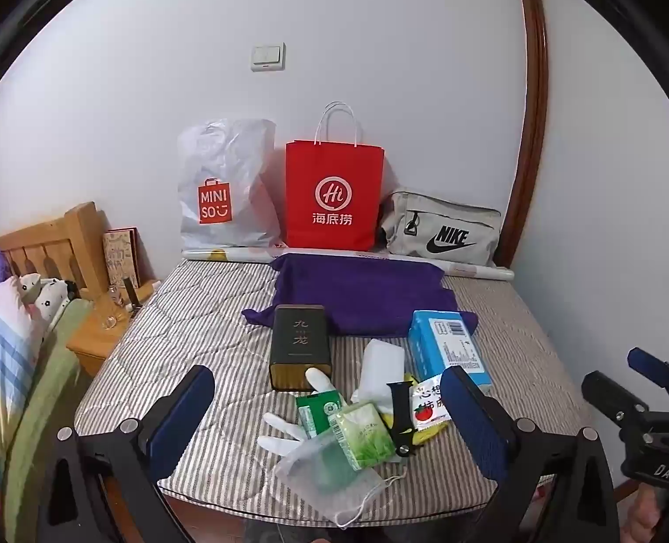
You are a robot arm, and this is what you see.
### At what distance from the camera does the point at (x=531, y=282) appear?
about 0.691 m

### Taking the point at (x=522, y=316) as the closer one, how much farther is the point at (x=542, y=265)?
about 0.107 m

### Guess how far the point at (x=362, y=110) is from the lens.
about 0.621 m

### What's the distance between the point at (x=522, y=316) and the point at (x=209, y=343)?
about 0.682 m

### Which lies at a shorter distance from the camera: the point at (x=209, y=343) or the point at (x=420, y=241)?
the point at (x=209, y=343)

### please estimate depth for the point at (x=522, y=388)
about 0.353 m

